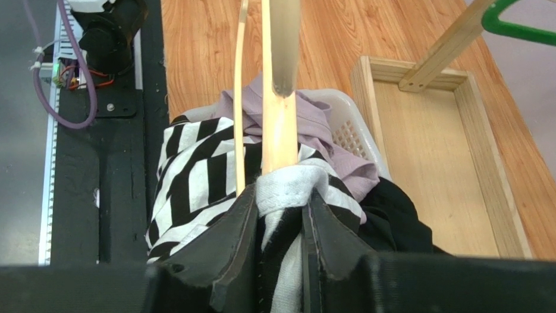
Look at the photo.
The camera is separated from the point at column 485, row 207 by 657 millimetres.
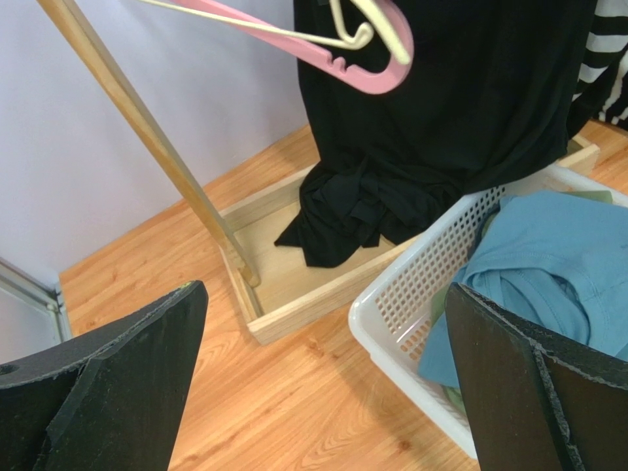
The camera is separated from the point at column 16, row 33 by 549 millimetres.
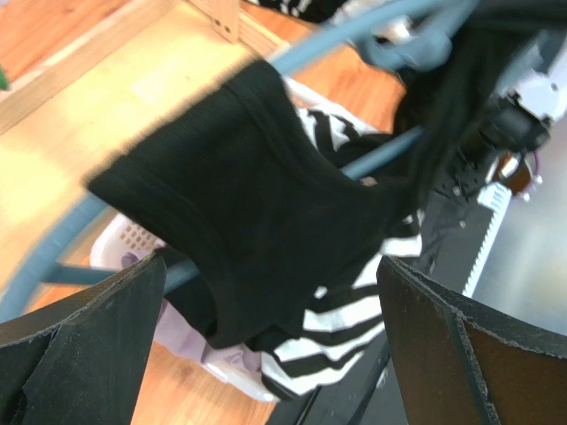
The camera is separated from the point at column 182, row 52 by 627 millimetres.
